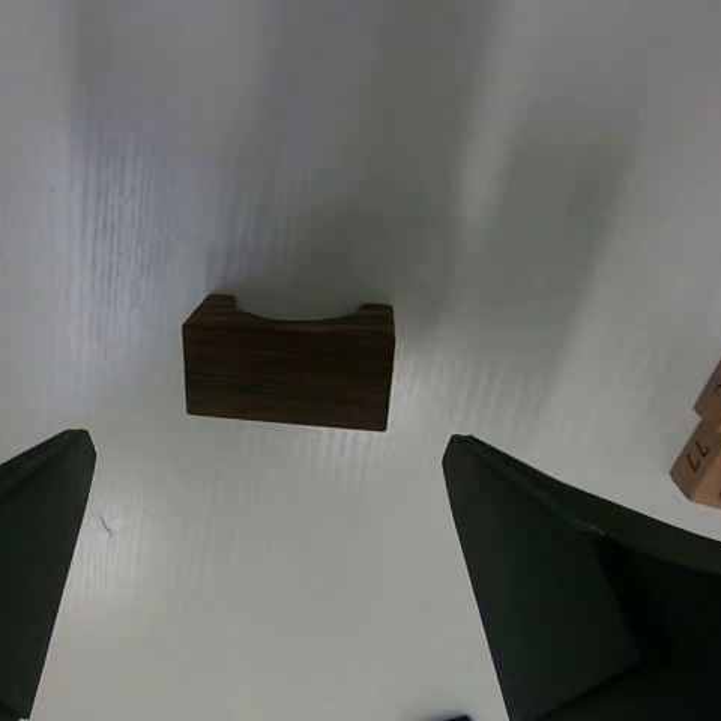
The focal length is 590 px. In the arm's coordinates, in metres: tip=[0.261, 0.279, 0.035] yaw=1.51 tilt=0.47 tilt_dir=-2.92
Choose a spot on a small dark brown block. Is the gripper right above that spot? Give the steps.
Small dark brown block: at (254, 368)
Spot straight below the gripper: (275, 410)
Error right in the image ≈ -0.006 m
Error up in the image ≈ 0.013 m
Image right, in the arm's axes = (cos(yaw), sin(yaw)) = (cos(1.51), sin(1.51)) = (0.061, 0.998)
Image up, in the arm's axes = (-sin(yaw), cos(yaw)) = (-0.998, 0.061)
Move = error right · image right + error up · image up = -0.006 · (0.061, 0.998) + 0.013 · (-0.998, 0.061) = (-0.013, -0.005) m
Target = tip + move = (0.261, 0.279) + (-0.013, -0.005) = (0.248, 0.274) m
Distance to move = √((-0.013)² + (-0.005)²) = 0.014 m
Lined up (within 0.02 m)? 0.014 < 0.02, so yes
